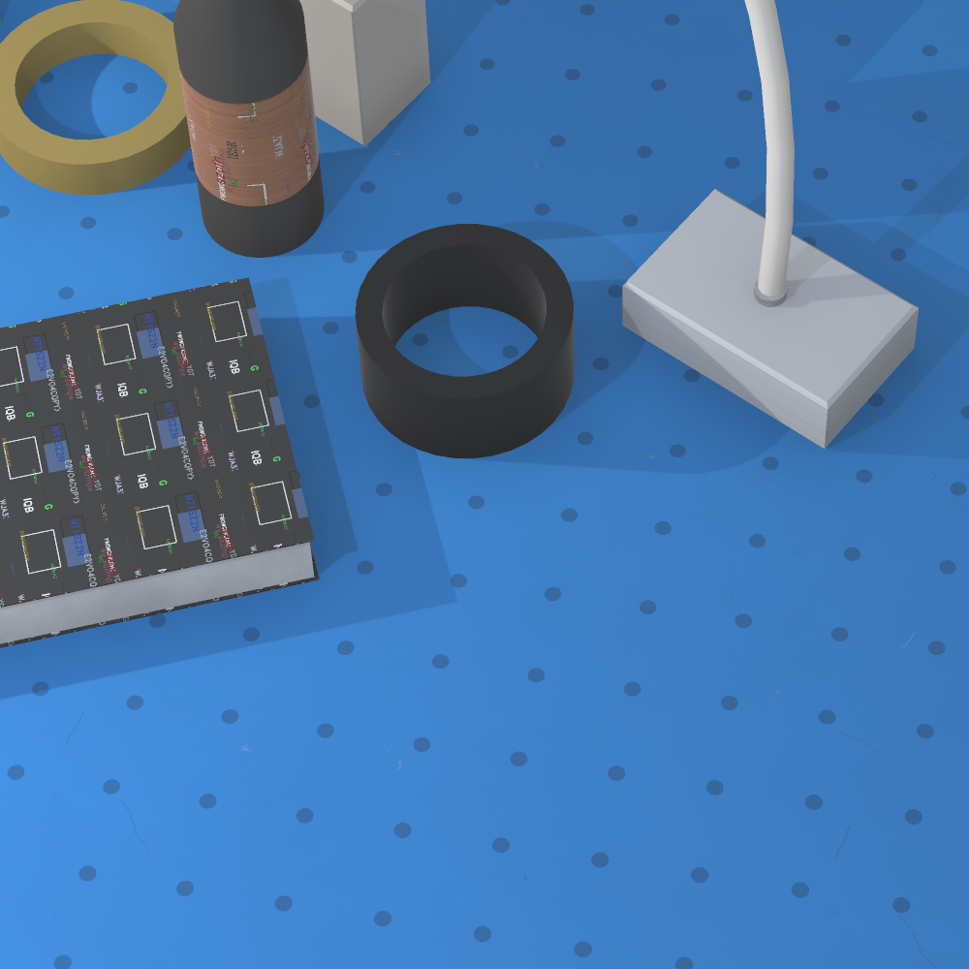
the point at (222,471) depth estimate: 1.65 m
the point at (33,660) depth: 1.63 m
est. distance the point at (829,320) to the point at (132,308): 0.33 m
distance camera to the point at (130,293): 1.75 m
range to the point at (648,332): 1.71 m
